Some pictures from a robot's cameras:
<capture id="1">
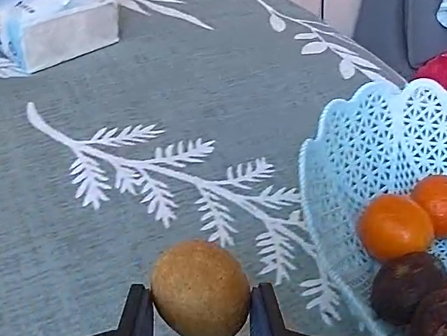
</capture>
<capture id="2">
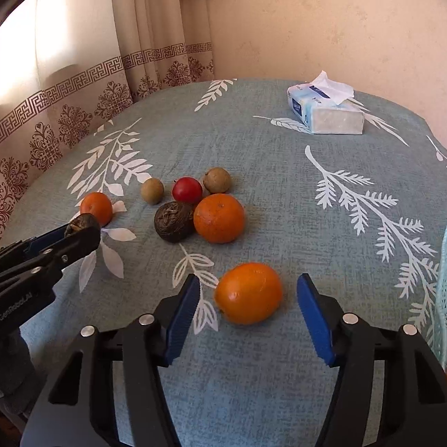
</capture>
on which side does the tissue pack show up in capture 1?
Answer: Left.
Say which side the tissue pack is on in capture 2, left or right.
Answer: Right.
